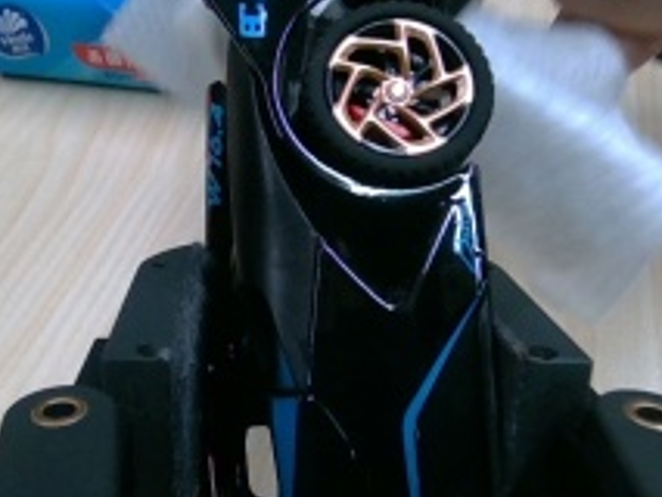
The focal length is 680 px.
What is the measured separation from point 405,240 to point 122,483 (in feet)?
0.132

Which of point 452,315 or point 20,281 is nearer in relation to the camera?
point 452,315

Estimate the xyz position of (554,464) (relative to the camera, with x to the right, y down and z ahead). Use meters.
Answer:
(0.025, 0.024, 0.079)

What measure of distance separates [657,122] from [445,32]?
0.886 ft

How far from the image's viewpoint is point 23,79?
1.118 feet

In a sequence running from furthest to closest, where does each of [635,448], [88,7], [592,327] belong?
[88,7] > [592,327] > [635,448]

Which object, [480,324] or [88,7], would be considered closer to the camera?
[480,324]

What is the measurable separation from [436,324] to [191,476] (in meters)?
0.033

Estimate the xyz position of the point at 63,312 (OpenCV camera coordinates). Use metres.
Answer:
(-0.099, 0.024, 0.240)

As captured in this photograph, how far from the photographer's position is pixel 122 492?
59 mm

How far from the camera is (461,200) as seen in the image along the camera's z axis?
0.080 meters

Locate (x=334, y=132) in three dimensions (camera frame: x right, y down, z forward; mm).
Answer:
(0, -13, 77)

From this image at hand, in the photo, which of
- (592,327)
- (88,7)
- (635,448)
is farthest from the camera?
(88,7)

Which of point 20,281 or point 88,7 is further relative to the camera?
point 88,7

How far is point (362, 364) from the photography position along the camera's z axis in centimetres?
7.7

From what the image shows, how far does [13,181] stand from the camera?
0.288 meters

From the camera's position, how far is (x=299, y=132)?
80mm

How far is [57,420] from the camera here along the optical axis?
0.215 ft

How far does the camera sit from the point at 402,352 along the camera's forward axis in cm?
7.7

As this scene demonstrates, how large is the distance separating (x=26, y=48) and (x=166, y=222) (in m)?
0.128

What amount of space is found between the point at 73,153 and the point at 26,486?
0.882 ft

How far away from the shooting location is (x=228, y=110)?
8.9 cm
